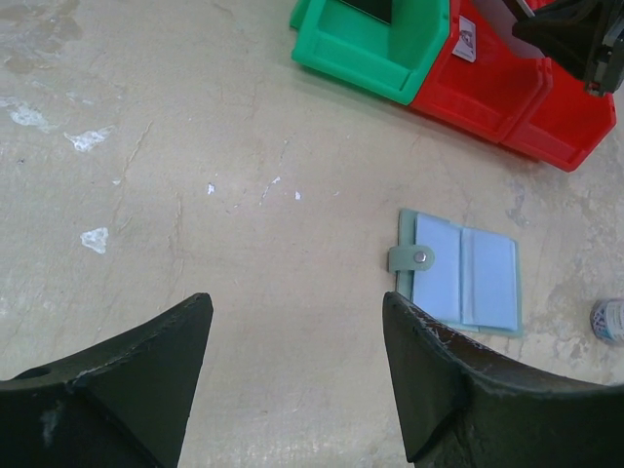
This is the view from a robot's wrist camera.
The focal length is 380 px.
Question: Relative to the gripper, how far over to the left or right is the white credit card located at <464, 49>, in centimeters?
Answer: right by 18.3

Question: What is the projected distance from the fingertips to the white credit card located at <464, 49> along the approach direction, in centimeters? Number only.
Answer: 37.5

